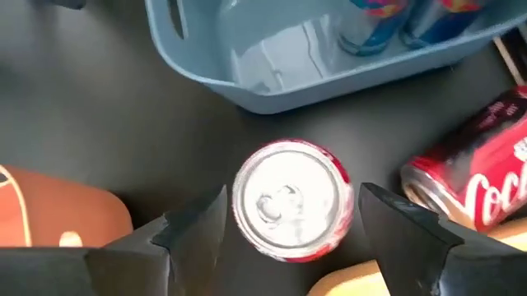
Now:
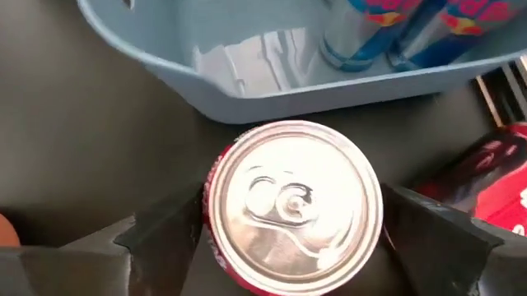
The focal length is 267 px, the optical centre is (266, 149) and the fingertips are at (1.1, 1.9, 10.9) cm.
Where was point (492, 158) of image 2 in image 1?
[494, 119]
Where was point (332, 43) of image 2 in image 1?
[345, 34]
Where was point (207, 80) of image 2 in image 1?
[244, 88]
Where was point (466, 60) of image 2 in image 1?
[478, 28]
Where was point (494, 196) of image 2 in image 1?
[492, 151]
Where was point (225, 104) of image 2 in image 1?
[261, 101]
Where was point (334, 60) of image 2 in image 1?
[350, 48]
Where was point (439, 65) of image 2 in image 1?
[448, 38]
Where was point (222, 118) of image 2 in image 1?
[262, 111]
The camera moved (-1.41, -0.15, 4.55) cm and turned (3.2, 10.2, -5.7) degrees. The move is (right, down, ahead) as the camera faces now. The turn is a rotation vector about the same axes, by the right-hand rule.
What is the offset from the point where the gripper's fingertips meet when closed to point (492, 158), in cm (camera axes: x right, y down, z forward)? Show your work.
Same point in image 1: (494, 119)
Lens distortion: small
With the camera's turn undone = (494, 119) rotated by (-3.2, -10.2, 5.7) degrees = (423, 155)
Shift in x = 423 - 492 = -69 px
Pixels from centre = 423 - 266 = 157 px
Depth = (focal length × move right - pixels from centre × move ahead) / shift = (267 × (-1.41) - 157 × 4.55) / (-69) = (-376.47 - 714.35) / (-69) = -1090.82 / (-69) = 15.8 cm
Right of the camera ≈ 13.6 cm
Down from the camera ≈ 0.5 cm
From the fingertips = (right, down, depth) - fingertips = (13.6, 0.5, 15.8) - (1.1, 1.9, 10.9) = (12.5, -1.4, 4.9) cm
Between the fingers? no
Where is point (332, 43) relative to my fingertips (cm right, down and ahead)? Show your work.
Same point in image 1: (345, 34)
Lens distortion: small
With the camera's turn undone = (345, 34) rotated by (-3.2, -10.2, 5.7) degrees = (304, 61)
Shift in x = 304 - 332 = -28 px
Pixels from centre = 304 - 266 = 38 px
Depth = (focal length × move right - pixels from centre × move ahead) / shift = (267 × (-1.41) - 38 × 4.55) / (-28) = (-376.47 - 172.9) / (-28) = -549.37 / (-28) = 19.6 cm
Right of the camera = (x - centre x) × depth / focal length = (332 - 266) × 19.6 / 267 = 4.8 cm
Down from the camera = (y - centre y) × depth / focal length = (43 - 149) × 19.6 / 267 = -7.8 cm
From the fingertips = (right, down, depth) - fingertips = (4.8, -7.8, 19.6) - (1.1, 1.9, 10.9) = (3.7, -9.7, 8.7) cm
Between the fingers? no
